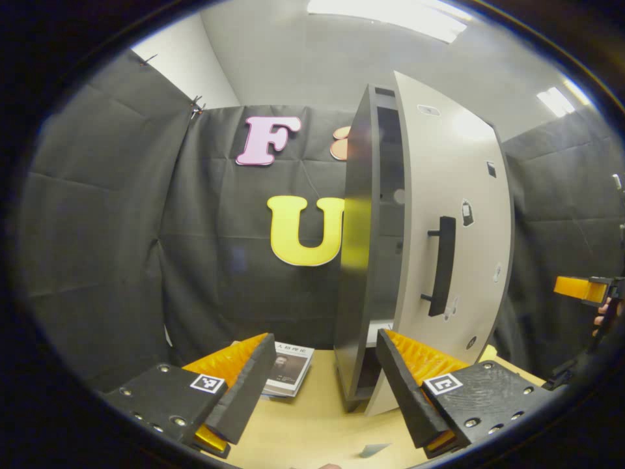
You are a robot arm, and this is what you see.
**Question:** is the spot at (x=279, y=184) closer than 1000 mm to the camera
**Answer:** yes

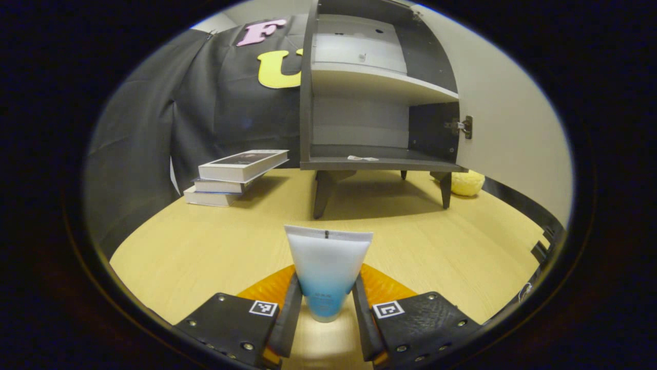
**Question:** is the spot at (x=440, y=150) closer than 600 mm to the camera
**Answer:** yes

